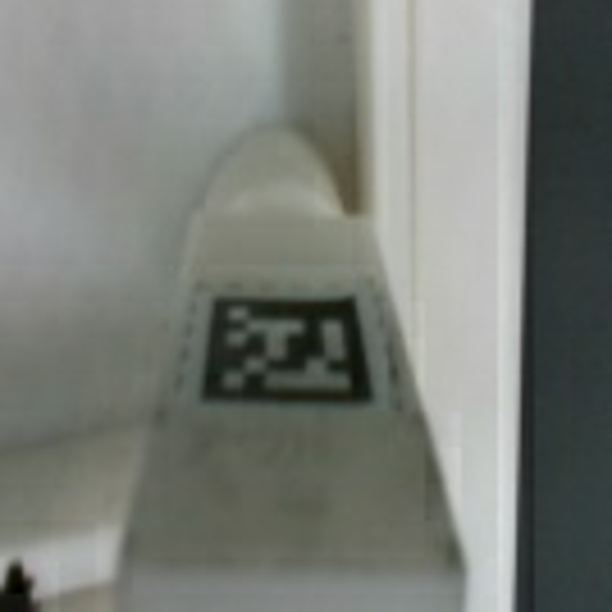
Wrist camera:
Which is nearer in depth, the spot at [244, 107] or the spot at [331, 317]? Answer in JSON. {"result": "spot at [331, 317]"}
If I'm looking through this camera, how far away is the spot at [276, 326] (m)? Answer in JSON. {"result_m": 0.097}
What distance separates the spot at [490, 153] from the camera (m)? Answer in JSON. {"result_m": 0.134}
